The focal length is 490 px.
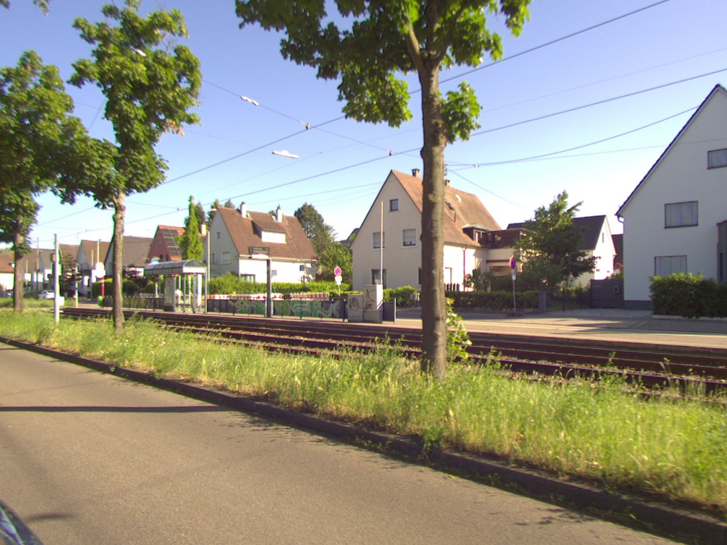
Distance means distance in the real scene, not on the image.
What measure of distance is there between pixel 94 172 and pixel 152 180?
1.51m

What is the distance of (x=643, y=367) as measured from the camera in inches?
347

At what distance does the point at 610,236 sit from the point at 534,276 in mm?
38682

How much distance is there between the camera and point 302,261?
62.7 meters

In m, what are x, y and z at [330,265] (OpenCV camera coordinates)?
(-3.99, -0.88, 62.27)

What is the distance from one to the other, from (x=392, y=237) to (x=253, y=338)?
24721mm

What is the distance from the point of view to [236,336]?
58.8 feet

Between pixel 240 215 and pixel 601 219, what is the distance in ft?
146

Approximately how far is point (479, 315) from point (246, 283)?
1420 inches

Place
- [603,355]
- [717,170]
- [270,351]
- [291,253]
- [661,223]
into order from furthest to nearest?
[291,253] > [661,223] > [717,170] > [270,351] > [603,355]

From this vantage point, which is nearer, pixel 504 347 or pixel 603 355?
pixel 603 355

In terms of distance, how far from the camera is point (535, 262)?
3301 cm

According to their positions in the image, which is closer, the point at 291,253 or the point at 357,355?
the point at 357,355

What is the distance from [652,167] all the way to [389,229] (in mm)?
20112

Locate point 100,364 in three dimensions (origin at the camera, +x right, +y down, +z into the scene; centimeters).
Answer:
(-499, 171, 978)

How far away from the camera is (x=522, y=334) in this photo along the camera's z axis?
16.9 meters

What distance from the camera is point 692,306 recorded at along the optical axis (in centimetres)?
2003

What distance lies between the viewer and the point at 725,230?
2283cm

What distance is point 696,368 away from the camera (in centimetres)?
933

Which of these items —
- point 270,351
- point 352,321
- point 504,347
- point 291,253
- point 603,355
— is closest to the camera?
point 603,355

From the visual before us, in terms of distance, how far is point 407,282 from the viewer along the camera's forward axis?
129 feet

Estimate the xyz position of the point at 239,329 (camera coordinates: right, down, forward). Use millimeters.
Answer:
(-5210, 2361, 21366)

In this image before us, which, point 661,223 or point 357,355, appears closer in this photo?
point 357,355
